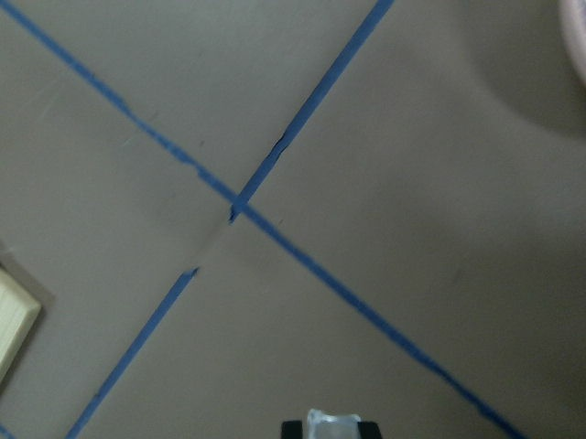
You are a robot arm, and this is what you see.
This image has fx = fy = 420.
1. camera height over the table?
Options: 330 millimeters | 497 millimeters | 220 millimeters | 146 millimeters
330 millimeters
